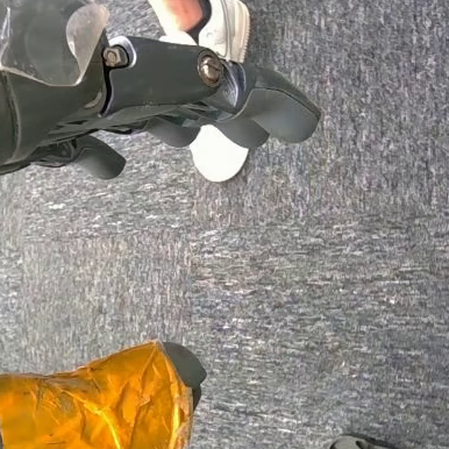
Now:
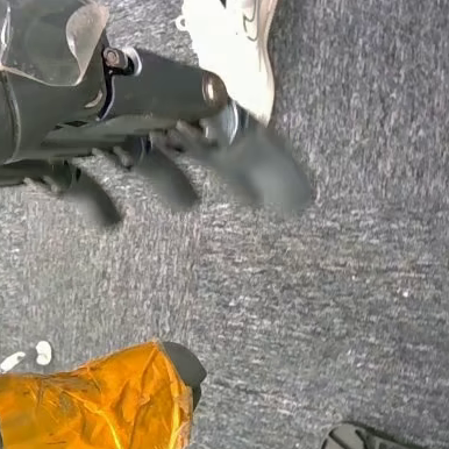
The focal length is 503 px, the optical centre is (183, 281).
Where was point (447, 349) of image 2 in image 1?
[437, 352]
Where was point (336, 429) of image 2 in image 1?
[337, 443]
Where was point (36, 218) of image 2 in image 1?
[32, 260]
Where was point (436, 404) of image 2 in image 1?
[433, 407]
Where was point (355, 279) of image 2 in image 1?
[342, 292]
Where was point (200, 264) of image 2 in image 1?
[192, 291]
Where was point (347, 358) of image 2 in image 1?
[342, 370]
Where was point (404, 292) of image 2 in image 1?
[390, 300]
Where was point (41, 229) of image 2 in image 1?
[37, 271]
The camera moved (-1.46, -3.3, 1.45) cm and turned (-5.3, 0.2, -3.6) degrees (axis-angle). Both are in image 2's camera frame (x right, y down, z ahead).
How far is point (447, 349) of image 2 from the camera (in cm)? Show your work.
In image 1: (437, 352)
Lens distortion: small
Without the rotation = (437, 352) rotated by (5.3, -0.2, 3.6) degrees = (429, 320)
Disparity in y = 320 - 349 = -29 px
Pixels from centre = 320 - 281 = 39 px
Depth = (focal length * move down - pixels from centre * move ahead) / disparity = (503 * (-3.3) - 39 * 1.45) / (-29) = (-1659.9 - 56.55) / (-29) = -1716.45 / (-29) = 59.2 cm
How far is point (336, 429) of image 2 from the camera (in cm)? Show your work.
In image 1: (337, 443)
Lens distortion: small
Without the rotation = (337, 443) rotated by (5.3, -0.2, 3.6) degrees = (322, 402)
Disparity in y = 402 - 429 = -27 px
Pixels from centre = 402 - 281 = 121 px
Depth = (focal length * move down - pixels from centre * move ahead) / disparity = (503 * (-3.3) - 121 * 1.45) / (-27) = (-1659.9 - 175.45) / (-27) = -1835.35 / (-27) = 68.0 cm
